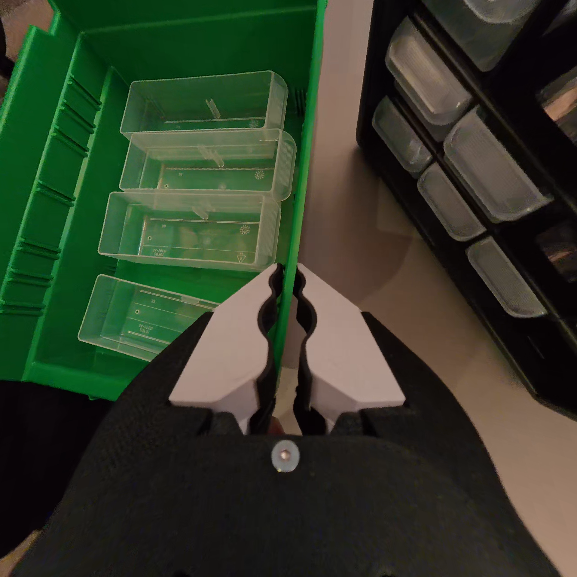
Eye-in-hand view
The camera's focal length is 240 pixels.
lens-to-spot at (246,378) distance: 7 cm.
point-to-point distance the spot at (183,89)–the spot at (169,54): 2 cm.
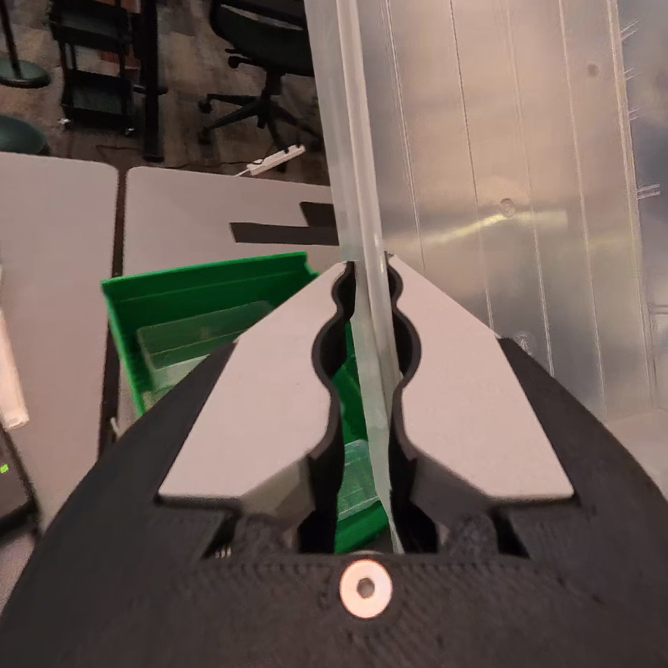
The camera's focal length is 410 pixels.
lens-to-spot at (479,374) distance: 8 cm.
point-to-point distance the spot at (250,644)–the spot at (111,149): 216 cm.
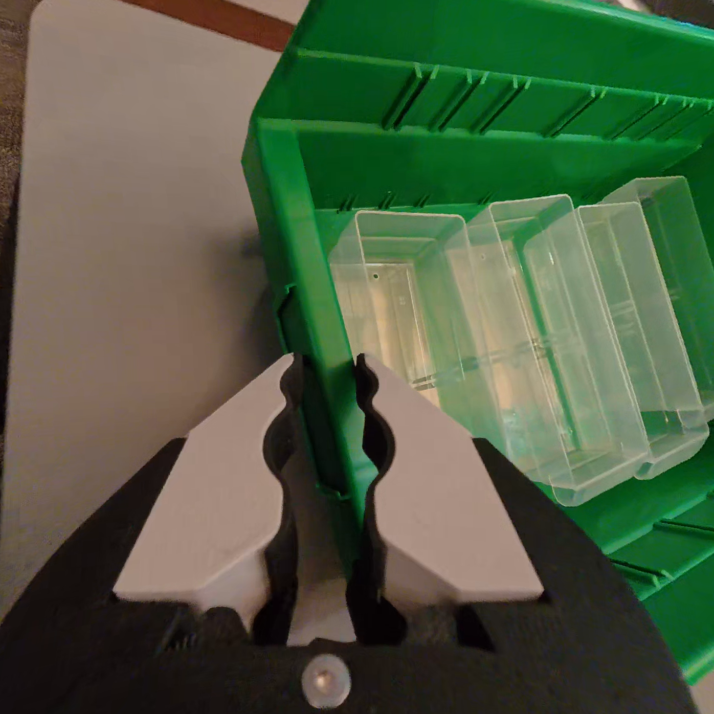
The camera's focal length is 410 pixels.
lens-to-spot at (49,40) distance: 18 cm.
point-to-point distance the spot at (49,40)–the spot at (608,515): 32 cm.
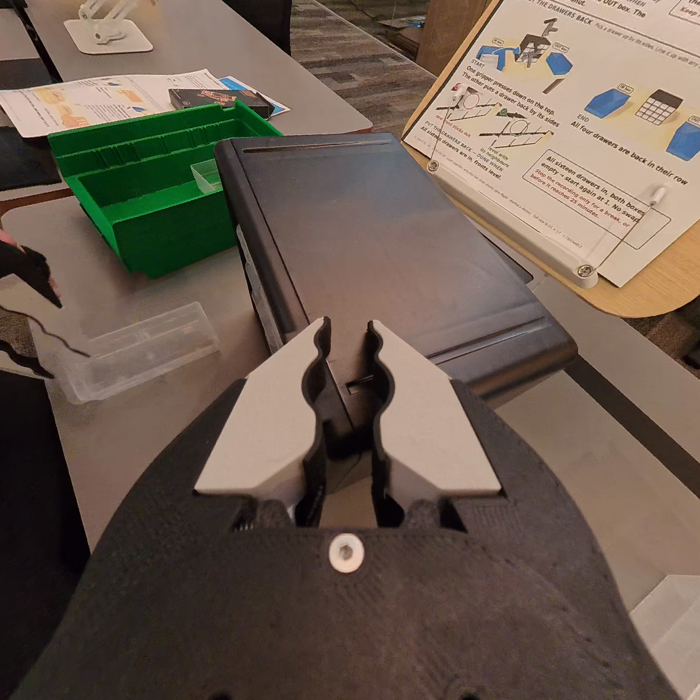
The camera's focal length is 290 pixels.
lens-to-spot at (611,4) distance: 27 cm.
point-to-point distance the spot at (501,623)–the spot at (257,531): 4 cm.
